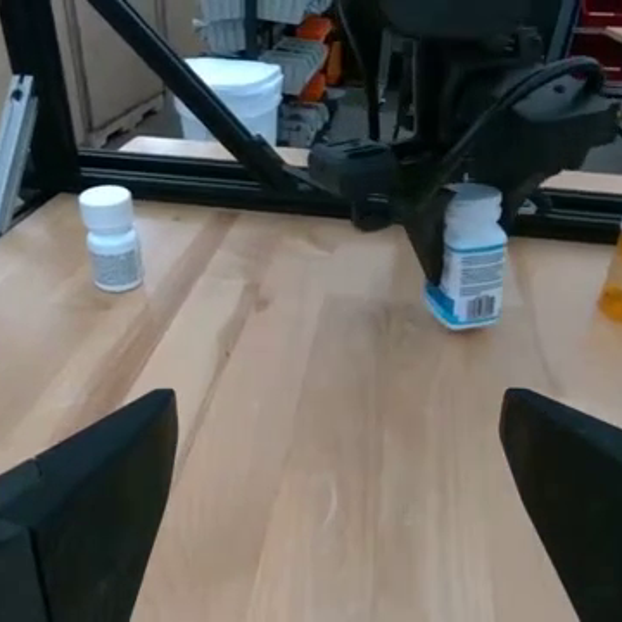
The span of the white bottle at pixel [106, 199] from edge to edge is 3.2 cm.
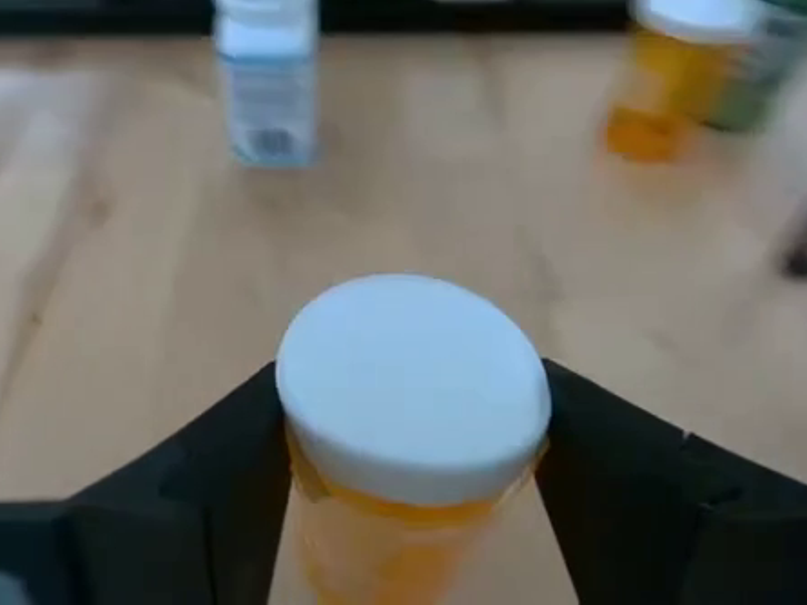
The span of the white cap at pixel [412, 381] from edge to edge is 4.1 cm.
